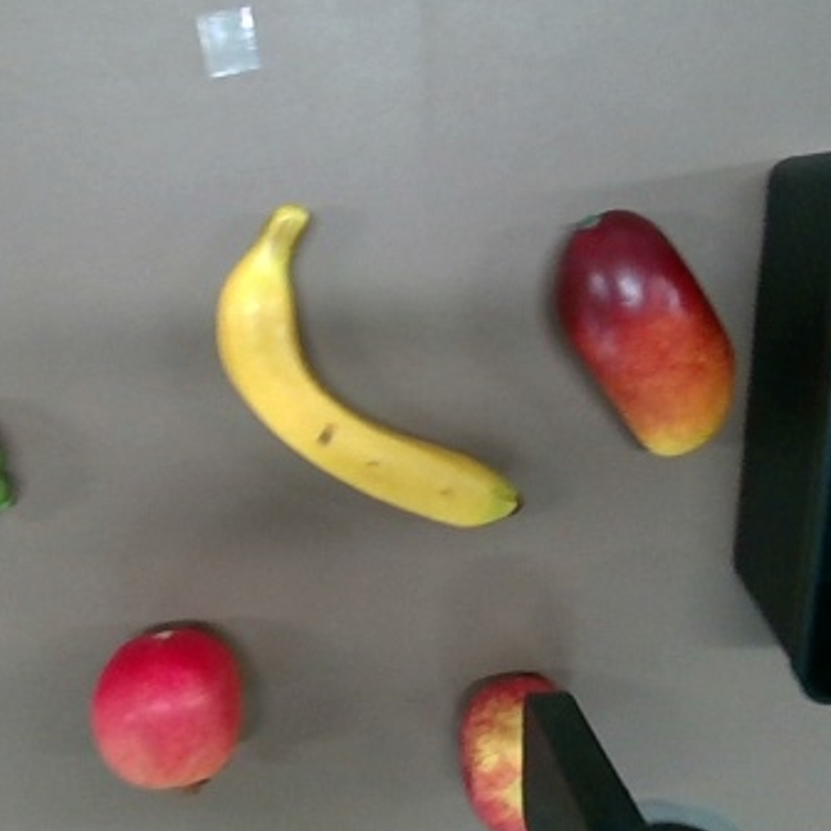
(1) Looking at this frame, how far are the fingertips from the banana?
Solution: 30.1 cm.
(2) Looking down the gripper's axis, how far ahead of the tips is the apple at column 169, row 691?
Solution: 29.4 cm.
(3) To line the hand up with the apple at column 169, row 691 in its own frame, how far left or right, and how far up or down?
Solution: Left: 5.8 cm, down: 12.9 cm.
